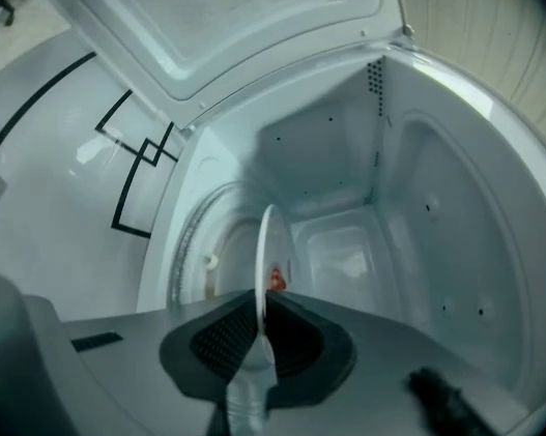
(1) How far is the round turntable at (x=202, y=249) from where the picture was taken? I need it in inches.
Solution: 4.0 inches
(2) If you measured straight from the round turntable at (x=202, y=249) to the spot at pixel (x=377, y=234) with a ruler, what would you get? I need it in inches.
Solution: 11.9 inches
(3) Estimate how far from the lens the spot at pixel (x=183, y=141) is. I need it in inches.
Solution: 6.1 inches
(4) Looking at this photo, is the spot at pixel (x=311, y=263) farther from the camera than the spot at pixel (x=122, y=230)? (yes/no)
Solution: Yes
(5) Let me check the distance from the spot at pixel (x=311, y=263) to the spot at pixel (x=243, y=76). I need it in inches.
Solution: 12.4 inches
(6) Between the spot at pixel (x=183, y=141) and the spot at pixel (x=122, y=230), how far is it? I need it in inches.
Solution: 4.7 inches
